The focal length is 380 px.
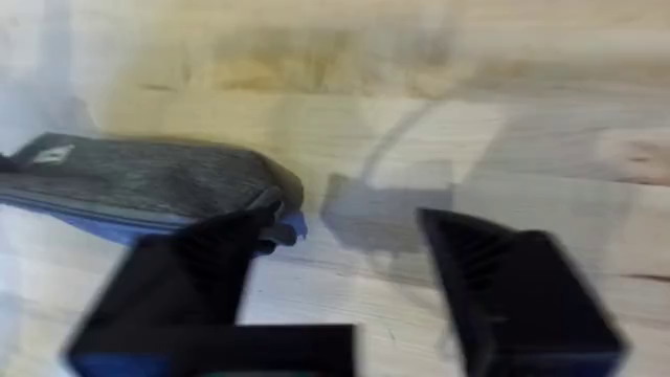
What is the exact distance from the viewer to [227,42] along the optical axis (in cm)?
30.7

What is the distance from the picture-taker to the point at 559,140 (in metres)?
0.25

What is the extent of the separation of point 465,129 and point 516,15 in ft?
0.26

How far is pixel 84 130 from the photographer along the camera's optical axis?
36.4cm

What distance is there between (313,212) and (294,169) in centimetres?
3.8

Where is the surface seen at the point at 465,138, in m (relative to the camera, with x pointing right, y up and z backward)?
(0.087, 0.031, -0.266)

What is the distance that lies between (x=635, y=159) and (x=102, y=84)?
0.42 m

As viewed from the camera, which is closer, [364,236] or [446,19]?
[446,19]

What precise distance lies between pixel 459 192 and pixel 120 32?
316 mm

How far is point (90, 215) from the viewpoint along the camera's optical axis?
0.25 meters

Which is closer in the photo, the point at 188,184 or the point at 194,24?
the point at 188,184

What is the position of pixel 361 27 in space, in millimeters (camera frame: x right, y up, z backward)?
(16, 111, -274)

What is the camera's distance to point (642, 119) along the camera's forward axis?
23.4 centimetres

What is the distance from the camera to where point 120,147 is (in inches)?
11.64

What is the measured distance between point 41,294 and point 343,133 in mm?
380

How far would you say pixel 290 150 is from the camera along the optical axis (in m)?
0.30

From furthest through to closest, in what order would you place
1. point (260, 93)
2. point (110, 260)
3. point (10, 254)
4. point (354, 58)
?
point (10, 254), point (110, 260), point (260, 93), point (354, 58)

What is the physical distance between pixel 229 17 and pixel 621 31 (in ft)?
0.88

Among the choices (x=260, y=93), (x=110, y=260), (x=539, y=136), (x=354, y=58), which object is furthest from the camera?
(x=110, y=260)

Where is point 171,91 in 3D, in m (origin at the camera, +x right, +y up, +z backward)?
(-0.145, 0.079, -0.329)

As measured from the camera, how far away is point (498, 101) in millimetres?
256

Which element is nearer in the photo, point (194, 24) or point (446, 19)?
point (446, 19)

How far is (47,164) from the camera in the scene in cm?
29.5
